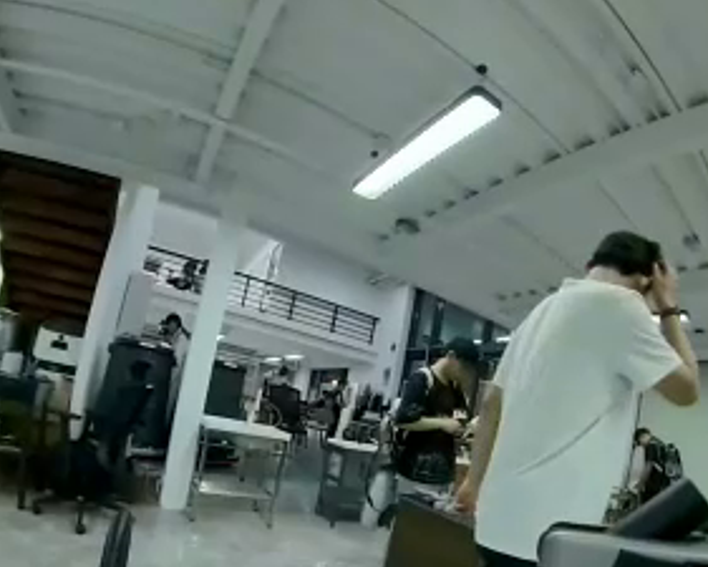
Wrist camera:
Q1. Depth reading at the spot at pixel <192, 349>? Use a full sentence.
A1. From the viewpoint of this photo, the spot at pixel <192, 349> is 2.93 m away.

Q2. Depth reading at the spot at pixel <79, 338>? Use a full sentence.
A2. From the viewpoint of this photo, the spot at pixel <79, 338> is 3.26 m away.

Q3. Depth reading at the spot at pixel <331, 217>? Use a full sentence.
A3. From the viewpoint of this photo, the spot at pixel <331, 217> is 3.95 m away.

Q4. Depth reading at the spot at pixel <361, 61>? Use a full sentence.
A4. From the viewpoint of this photo, the spot at pixel <361, 61> is 2.13 m away.

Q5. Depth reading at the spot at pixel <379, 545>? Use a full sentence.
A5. From the viewpoint of this photo, the spot at pixel <379, 545> is 2.67 m away.

